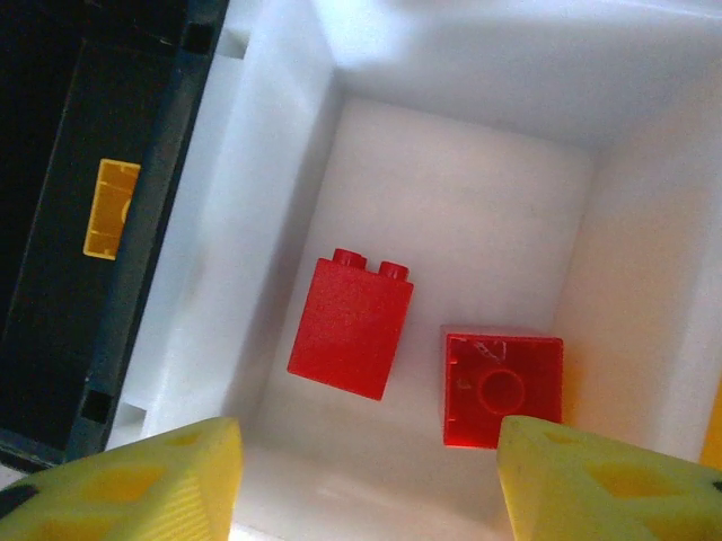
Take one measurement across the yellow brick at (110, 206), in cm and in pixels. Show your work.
Real size ≈ 3.2 cm
Edge pixels: (99, 259), (121, 160)
Apparent size = √((121 − 99)² + (259 − 160)²) = 101 px
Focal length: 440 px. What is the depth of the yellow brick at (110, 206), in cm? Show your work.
Depth = focal length × real size ÷ apparent size = 440 × 3.2 ÷ 101 = 13.9 cm
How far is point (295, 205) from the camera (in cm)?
15.1
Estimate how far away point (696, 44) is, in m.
0.091
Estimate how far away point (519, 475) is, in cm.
8.2
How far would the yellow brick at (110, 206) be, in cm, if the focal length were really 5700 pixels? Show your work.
Depth = focal length × real size ÷ apparent size = 5700 × 3.2 ÷ 101 = 180.6 cm
